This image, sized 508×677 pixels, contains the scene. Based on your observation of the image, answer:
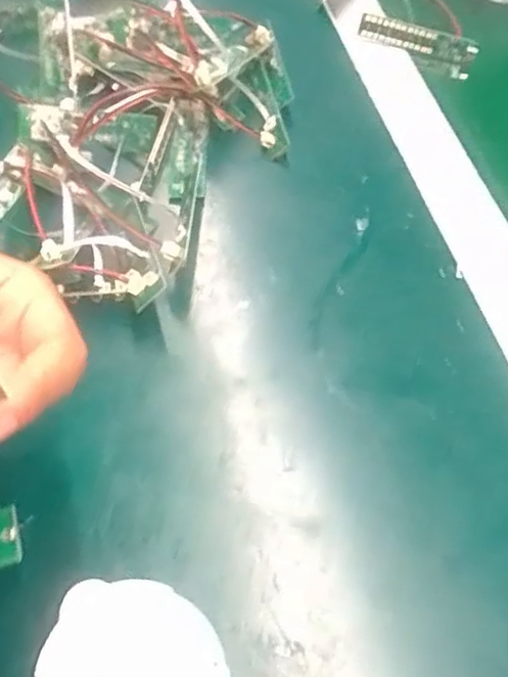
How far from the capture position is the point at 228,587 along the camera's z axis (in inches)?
12.75

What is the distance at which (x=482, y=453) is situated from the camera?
0.344m

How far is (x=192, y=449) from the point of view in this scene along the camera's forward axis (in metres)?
0.351

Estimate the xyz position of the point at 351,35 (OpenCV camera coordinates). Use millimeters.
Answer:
(71, -220, 485)

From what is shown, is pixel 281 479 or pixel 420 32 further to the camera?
pixel 420 32

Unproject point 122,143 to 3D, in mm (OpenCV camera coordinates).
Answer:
(-83, -122, 424)

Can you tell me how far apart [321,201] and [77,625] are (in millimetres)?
265

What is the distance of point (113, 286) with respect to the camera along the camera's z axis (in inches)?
14.37

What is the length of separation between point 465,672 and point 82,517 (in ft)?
0.592

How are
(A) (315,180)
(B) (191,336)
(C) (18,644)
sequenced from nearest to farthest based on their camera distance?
(C) (18,644) < (B) (191,336) < (A) (315,180)

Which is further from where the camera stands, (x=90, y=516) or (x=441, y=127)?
(x=441, y=127)

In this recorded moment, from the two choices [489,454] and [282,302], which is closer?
[489,454]

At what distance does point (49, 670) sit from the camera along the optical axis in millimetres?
263

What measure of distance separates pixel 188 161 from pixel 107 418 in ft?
0.540

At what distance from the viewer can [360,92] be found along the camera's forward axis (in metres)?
0.457

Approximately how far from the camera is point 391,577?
0.327m

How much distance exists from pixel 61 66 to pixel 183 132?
9.7cm

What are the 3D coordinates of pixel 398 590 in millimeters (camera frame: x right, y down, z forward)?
(64, 112, 325)

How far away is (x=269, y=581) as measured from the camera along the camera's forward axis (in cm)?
32.5

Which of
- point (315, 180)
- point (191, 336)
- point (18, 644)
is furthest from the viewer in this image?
point (315, 180)

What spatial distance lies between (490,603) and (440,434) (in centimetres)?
7.6

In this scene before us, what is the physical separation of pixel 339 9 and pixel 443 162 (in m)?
0.141

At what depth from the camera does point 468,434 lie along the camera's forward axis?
349 mm
